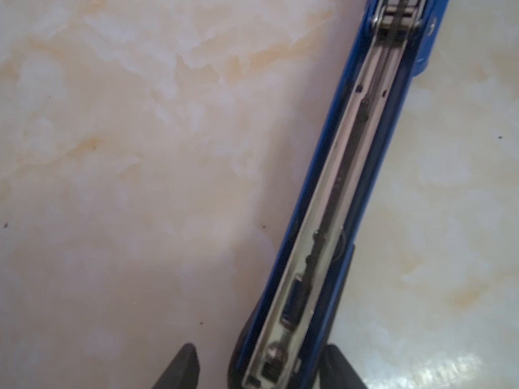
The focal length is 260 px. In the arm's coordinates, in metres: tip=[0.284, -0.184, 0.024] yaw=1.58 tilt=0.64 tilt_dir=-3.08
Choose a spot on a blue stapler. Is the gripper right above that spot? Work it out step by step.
Blue stapler: pixel (285, 331)
Where the gripper would land: (254, 361)
Error right in the picture ≈ 0.011 m
Error up in the picture ≈ 0.010 m
Picture right, in the arm's axes = (cos(yaw), sin(yaw)) = (cos(1.58), sin(1.58)) = (-0.009, 1.000)
Picture up, in the arm's axes = (-sin(yaw), cos(yaw)) = (-1.000, -0.009)
Move = error right * picture right + error up * picture up = 0.011 * (-0.009, 1.000) + 0.010 * (-1.000, -0.009) = (-0.010, 0.011) m
New position = tip + move = (0.284, -0.184) + (-0.010, 0.011) = (0.274, -0.173) m
Distance to move = sqrt((-0.010)^2 + 0.011^2) = 0.015 m
Lined up (within 0.02 m)? 0.015 < 0.02, so yes
